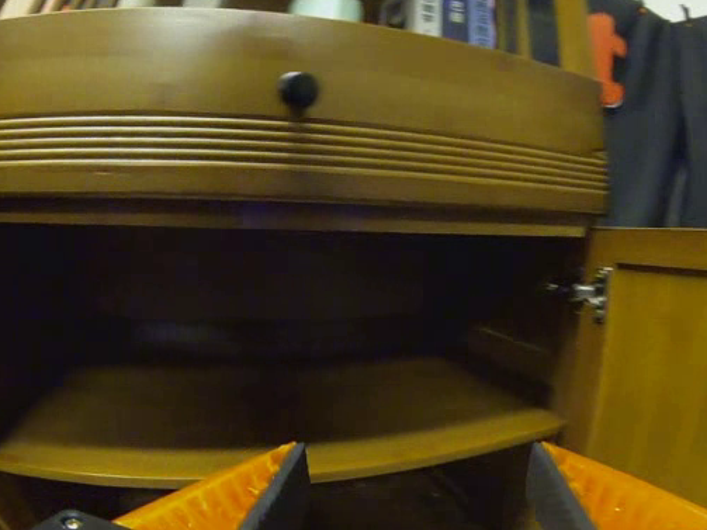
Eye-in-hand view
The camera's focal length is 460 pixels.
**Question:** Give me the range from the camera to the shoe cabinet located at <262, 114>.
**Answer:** Roughly 24.7 centimetres

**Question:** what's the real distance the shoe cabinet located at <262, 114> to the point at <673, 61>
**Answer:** Roughly 96.6 centimetres

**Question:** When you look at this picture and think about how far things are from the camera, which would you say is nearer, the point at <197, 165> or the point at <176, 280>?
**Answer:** The point at <197, 165>

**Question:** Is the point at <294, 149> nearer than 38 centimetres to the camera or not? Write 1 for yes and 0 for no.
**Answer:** 1

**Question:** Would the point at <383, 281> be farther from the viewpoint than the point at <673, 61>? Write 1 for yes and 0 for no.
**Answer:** 0

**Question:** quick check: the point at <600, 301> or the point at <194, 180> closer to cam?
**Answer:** The point at <194, 180>

